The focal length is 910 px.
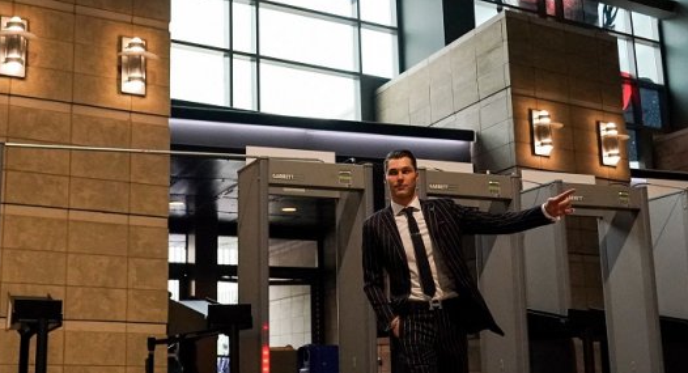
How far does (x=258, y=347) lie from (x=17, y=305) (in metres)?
1.53

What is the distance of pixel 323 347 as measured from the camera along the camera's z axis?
10.6 meters

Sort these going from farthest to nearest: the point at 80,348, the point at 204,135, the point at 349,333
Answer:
the point at 204,135
the point at 80,348
the point at 349,333

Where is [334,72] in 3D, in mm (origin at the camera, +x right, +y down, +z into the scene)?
(-164, -1830, 14575)

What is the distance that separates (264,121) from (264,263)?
5756 millimetres

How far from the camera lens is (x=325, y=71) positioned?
14.5m

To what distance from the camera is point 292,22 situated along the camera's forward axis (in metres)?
14.5

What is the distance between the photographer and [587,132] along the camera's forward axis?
1185 cm

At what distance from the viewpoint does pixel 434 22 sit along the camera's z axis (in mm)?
14534

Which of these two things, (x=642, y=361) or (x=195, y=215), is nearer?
(x=642, y=361)

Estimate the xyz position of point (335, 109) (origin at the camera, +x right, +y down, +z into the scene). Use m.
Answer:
(-0.14, -1.24, 14.57)

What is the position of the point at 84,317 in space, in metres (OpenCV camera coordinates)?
(-2.18, 1.10, 7.48)

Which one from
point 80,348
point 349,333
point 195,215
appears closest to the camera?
point 349,333

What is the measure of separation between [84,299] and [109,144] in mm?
1390

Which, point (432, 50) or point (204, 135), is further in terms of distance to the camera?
point (432, 50)

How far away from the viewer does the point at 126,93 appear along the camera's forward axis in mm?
8058

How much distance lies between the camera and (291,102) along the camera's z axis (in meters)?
14.1

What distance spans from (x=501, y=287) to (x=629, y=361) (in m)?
1.19

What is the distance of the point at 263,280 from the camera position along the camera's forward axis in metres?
5.70

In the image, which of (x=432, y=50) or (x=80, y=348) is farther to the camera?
(x=432, y=50)

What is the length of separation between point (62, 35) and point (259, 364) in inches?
153

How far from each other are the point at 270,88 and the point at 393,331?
32.8 feet

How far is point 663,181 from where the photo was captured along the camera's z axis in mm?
13677
